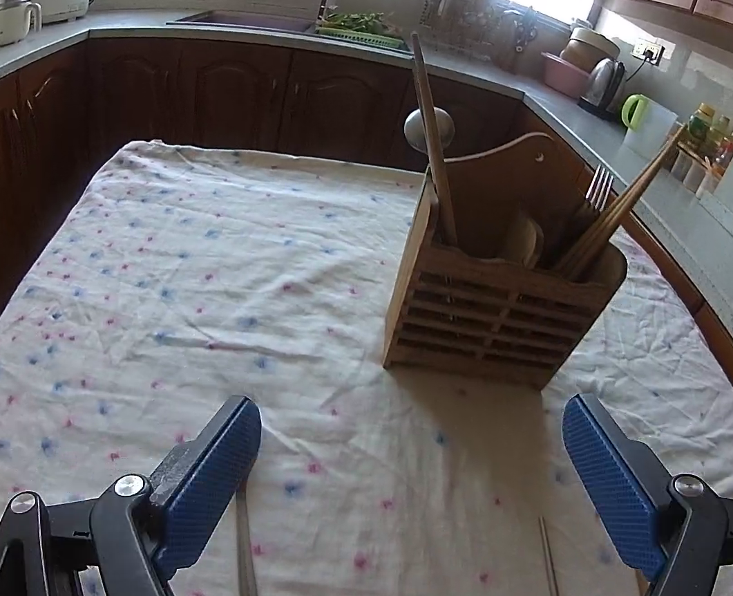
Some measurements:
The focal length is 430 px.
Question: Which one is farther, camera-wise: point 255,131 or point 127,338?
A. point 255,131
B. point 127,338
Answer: A. point 255,131

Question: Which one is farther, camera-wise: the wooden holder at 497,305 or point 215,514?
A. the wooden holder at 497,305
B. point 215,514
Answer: A. the wooden holder at 497,305

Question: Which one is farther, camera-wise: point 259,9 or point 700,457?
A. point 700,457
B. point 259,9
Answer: B. point 259,9

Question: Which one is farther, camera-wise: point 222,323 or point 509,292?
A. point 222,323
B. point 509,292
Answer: A. point 222,323

